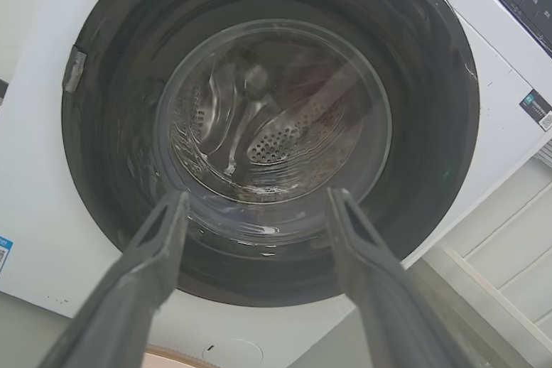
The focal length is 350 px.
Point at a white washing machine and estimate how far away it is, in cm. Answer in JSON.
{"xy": [260, 67], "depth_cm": 43.6}
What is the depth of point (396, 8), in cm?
35.1
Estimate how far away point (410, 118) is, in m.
0.418
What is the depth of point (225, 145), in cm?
50.4
